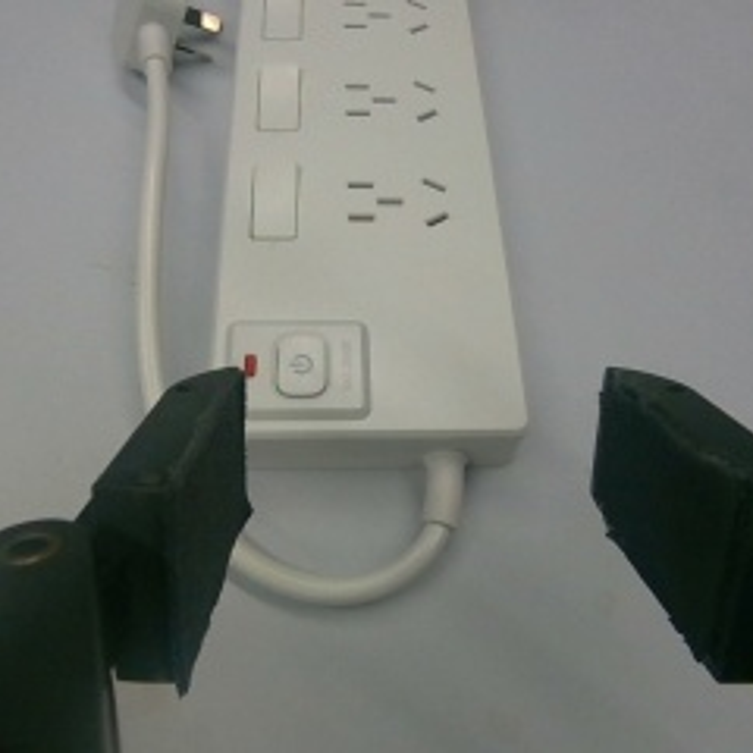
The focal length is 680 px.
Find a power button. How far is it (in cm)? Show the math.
Location: (299, 365)
Edges: (277, 365), (327, 365)
Size in pixels = 327 - 277 = 50 px
Real size ≈ 1.3 cm
Depth = focal length · real size / size in pixels = 680 · 1.3 / 50 = 17.7 cm
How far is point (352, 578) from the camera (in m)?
0.176
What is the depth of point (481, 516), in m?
0.192
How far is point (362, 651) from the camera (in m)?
0.175
